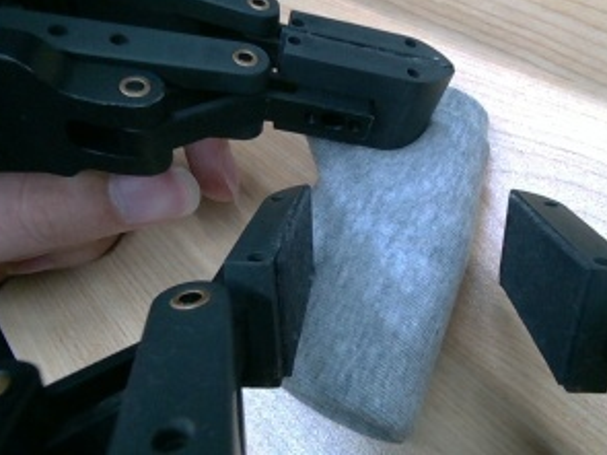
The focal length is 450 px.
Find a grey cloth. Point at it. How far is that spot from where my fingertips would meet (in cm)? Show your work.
Where the fingertips would meet: pixel (407, 233), depth ≈ 11.2 cm
Grey cloth: pixel (396, 198), depth ≈ 10.7 cm
Forward = object depth - fingertip depth = 10.7 - 11.2 = -0.5 cm
Right of the fingertips ≈ -0.3 cm
Down from the fingertips ≈ -0.9 cm
Straight-line distance = √(forward² + right² + down²) = √((-0.5)² + (-0.3)² + (-0.9)²) = 1.1 cm
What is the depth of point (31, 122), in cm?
7.9
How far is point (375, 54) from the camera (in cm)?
10.0
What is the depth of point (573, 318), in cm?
6.6
